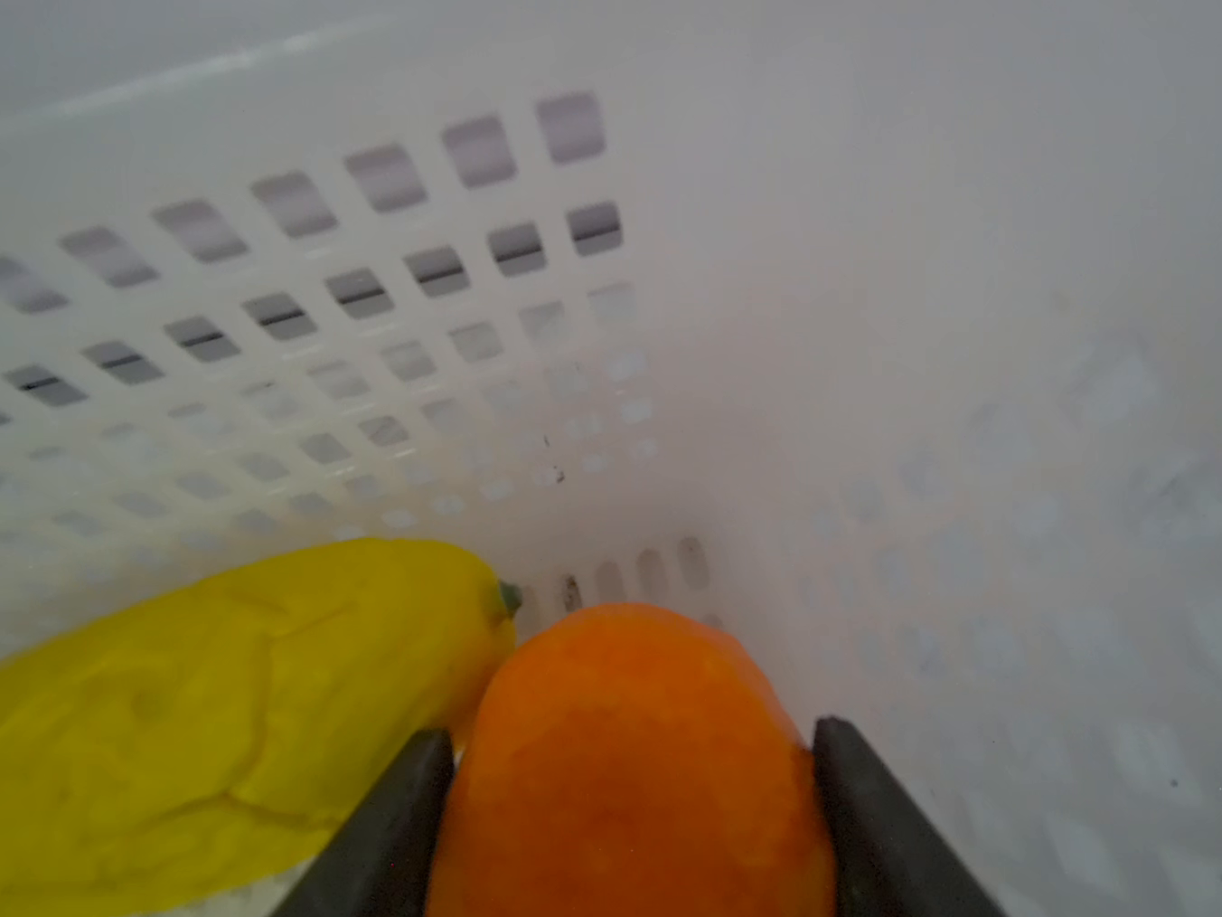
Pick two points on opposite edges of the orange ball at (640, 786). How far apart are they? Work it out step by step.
Real span ~ 4.6 cm
Endpoints: (453, 786), (813, 786)
Apparent span = 813 - 453 = 360 px
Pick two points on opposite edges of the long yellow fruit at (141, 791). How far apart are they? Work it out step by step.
Real span ~ 4.0 cm
Endpoints: (82, 628), (183, 903)
Apparent span = sqrt((183 - 82)**2 + (903 - 628)**2) = 293 px
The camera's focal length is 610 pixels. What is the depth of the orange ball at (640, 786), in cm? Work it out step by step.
Depth = focal length * real span / apparent span = 610 * 4.6 / 360 = 7.8 cm
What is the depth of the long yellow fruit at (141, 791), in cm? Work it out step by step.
Depth = focal length * real span / apparent span = 610 * 4.0 / 293 = 8.3 cm
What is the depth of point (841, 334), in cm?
8.2
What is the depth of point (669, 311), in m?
0.093
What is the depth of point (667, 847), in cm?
7.1
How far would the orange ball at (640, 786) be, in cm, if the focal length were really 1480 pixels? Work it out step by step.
Depth = focal length * real span / apparent span = 1480 * 4.6 / 360 = 18.9 cm
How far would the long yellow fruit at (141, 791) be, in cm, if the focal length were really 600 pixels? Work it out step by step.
Depth = focal length * real span / apparent span = 600 * 4.0 / 293 = 8.2 cm
